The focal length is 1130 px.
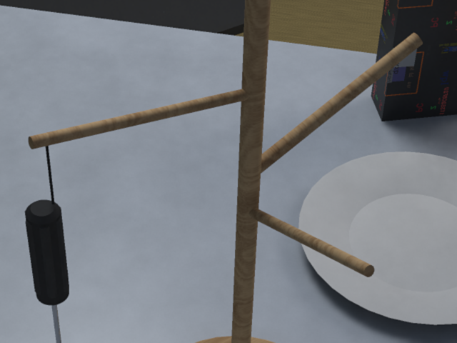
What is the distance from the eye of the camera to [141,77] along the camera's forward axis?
3.702 ft

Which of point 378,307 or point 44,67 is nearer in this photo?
point 378,307

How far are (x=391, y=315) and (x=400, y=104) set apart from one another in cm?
26.2

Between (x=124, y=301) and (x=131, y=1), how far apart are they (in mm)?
1175

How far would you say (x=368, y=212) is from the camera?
0.987 metres

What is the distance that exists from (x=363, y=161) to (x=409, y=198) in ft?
0.176

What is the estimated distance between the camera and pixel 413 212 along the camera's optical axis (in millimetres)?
988

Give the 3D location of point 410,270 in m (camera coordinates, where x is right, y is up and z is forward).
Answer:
(0.151, -0.082, 0.937)

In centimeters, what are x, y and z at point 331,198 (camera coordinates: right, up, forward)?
(9.1, -2.3, 98.7)

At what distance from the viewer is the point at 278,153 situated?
651mm

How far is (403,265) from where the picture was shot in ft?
3.086

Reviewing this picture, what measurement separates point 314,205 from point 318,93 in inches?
6.89

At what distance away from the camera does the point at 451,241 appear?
962 mm

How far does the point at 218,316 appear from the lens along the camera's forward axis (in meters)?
0.900

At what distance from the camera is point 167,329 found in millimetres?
889

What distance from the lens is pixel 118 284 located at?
0.923 meters

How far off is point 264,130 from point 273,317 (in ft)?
0.761

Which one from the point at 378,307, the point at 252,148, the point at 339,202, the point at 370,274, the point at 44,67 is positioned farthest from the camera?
the point at 44,67

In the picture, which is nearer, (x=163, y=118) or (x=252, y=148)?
(x=163, y=118)

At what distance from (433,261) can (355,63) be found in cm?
28.3

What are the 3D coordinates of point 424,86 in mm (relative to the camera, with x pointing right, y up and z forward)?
(185, 81, 1064)

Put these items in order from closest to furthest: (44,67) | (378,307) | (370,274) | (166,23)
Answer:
(370,274) < (378,307) < (44,67) < (166,23)
